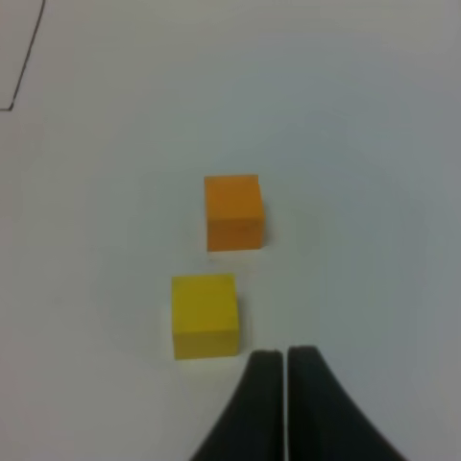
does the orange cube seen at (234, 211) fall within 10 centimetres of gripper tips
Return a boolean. False
